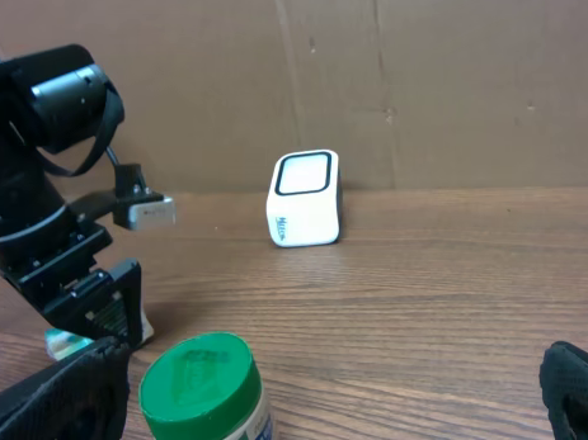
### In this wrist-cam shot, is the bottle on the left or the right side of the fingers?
Left.

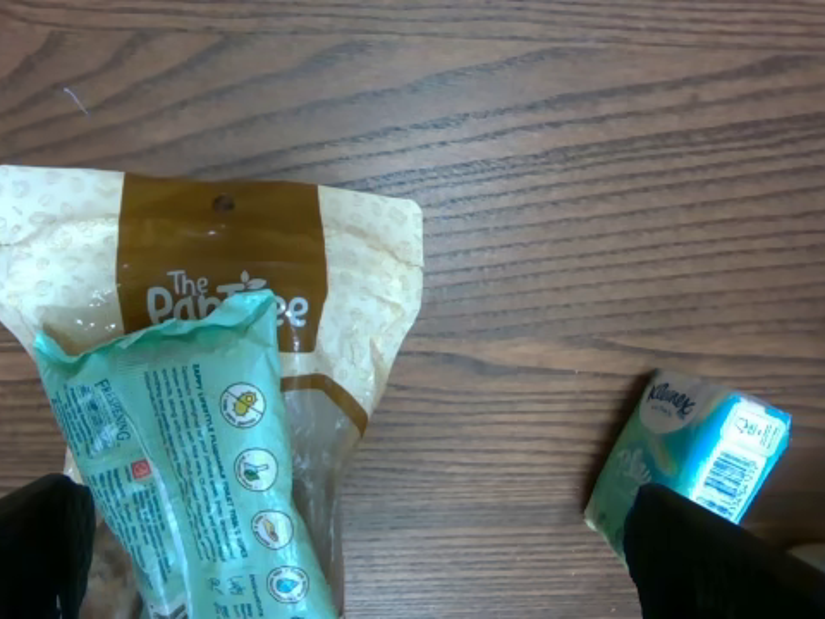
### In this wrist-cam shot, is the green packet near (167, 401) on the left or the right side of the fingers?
Left.

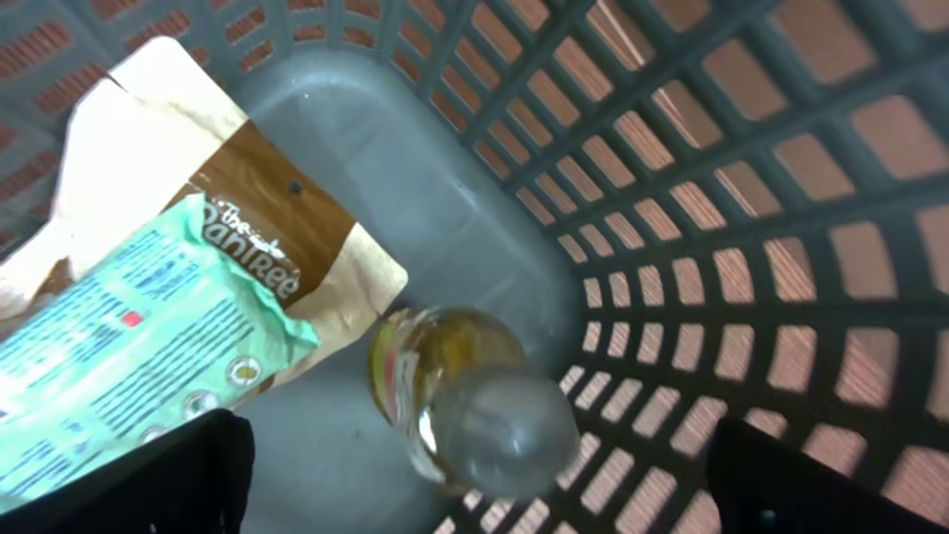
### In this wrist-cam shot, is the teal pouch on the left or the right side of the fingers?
Left.

